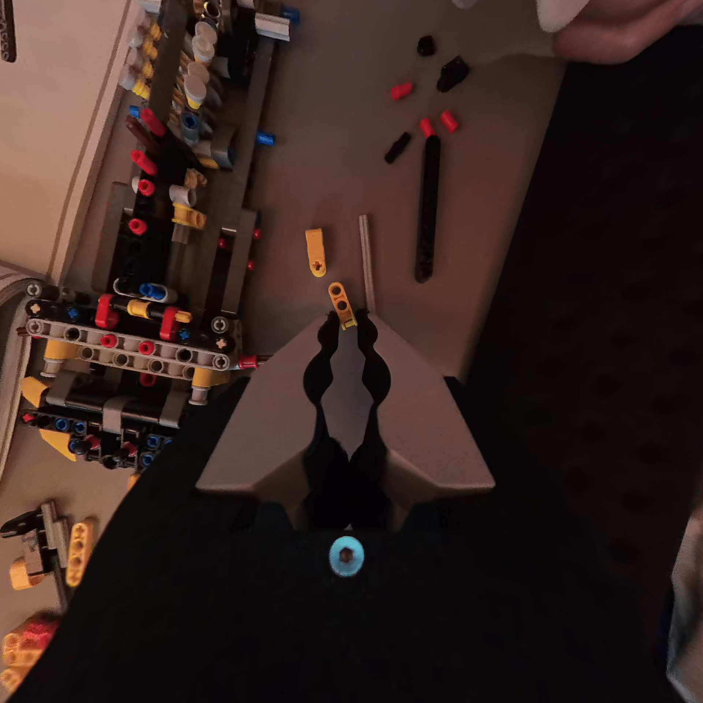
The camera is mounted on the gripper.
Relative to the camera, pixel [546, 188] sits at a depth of 143 mm.
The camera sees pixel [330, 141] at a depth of 153 mm.
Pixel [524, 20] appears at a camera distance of 153 mm.
